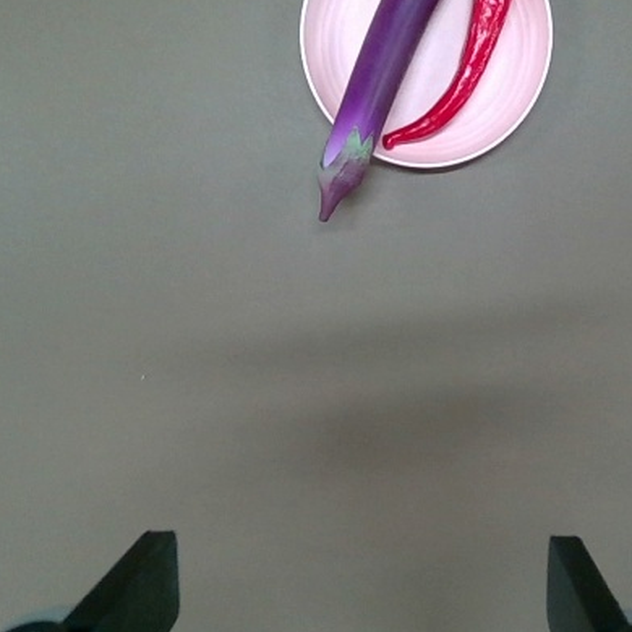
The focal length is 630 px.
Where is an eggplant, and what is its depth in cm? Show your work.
Position in the image: (392, 51)
Edge pixels: (358, 53), (404, 73)
Span in the image = √((404 - 358)² + (73 - 53)²) = 50 px
Actual span ≈ 3.8 cm
Distance = focal length · actual span / span in the image = 630 · 3.8 / 50 = 47.9 cm
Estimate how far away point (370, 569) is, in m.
0.598
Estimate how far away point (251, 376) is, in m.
0.563
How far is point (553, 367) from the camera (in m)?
0.562
